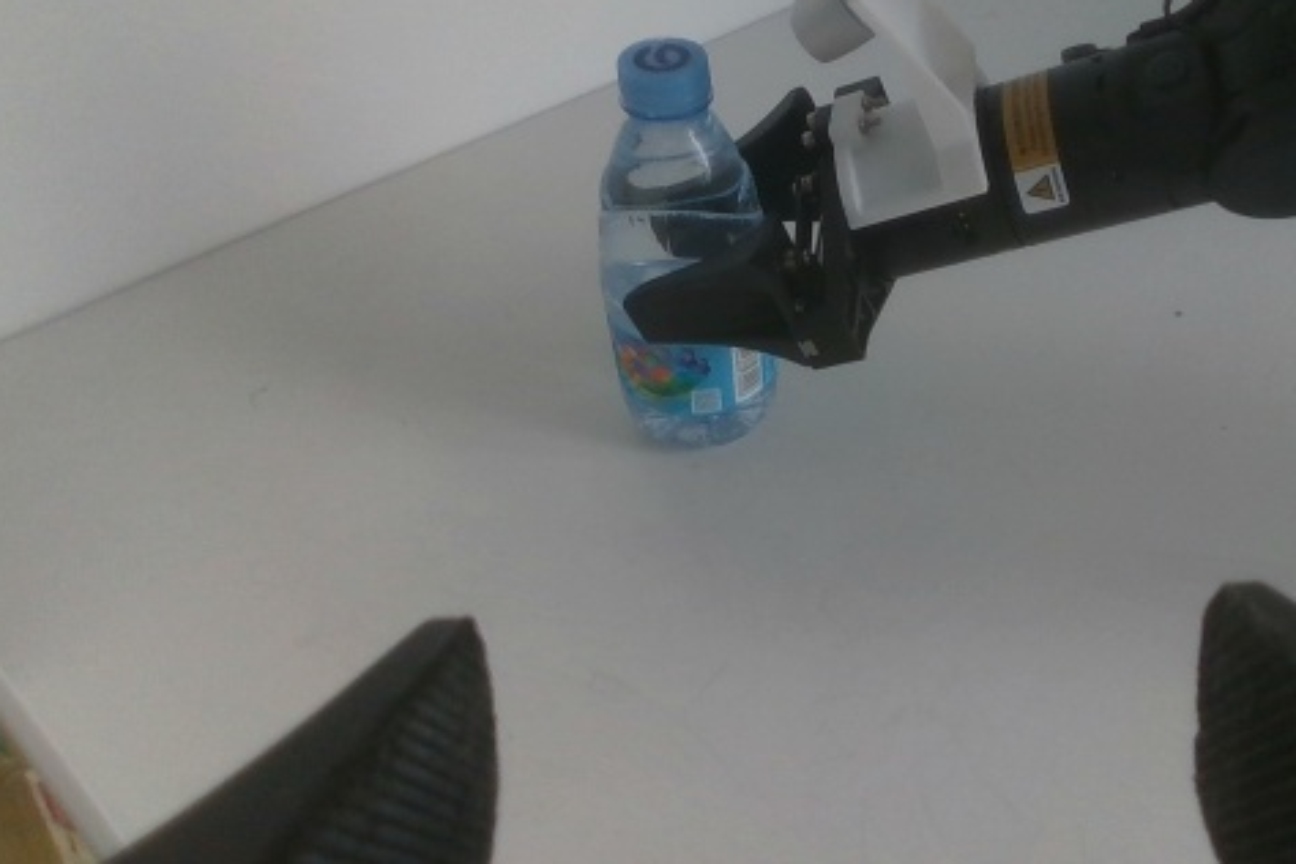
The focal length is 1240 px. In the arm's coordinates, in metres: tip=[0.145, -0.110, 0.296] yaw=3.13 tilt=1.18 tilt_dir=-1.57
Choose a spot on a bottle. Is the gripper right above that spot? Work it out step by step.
Bottle: at (657, 187)
Where the gripper would land: below the picture
Error right in the picture: about -0.060 m
Error up in the picture: about 0.289 m
Picture right, in the arm's axes = (cos(yaw), sin(yaw)) = (cos(3.13), sin(3.13)) = (-1.000, 0.012)
Picture up, in the arm's axes = (-sin(yaw), cos(yaw)) = (-0.012, -1.000)
Move = error right * picture right + error up * picture up = -0.060 * (-1.000, 0.012) + 0.289 * (-0.012, -1.000) = (0.057, -0.290) m
New position = tip + move = (0.145, -0.110) + (0.057, -0.290) = (0.202, -0.400) m
Length of the move = sqrt(0.057^2 + (-0.290)^2) = 0.296 m
Lined up (within 0.02 m)? 0.296 >= 0.02, so no
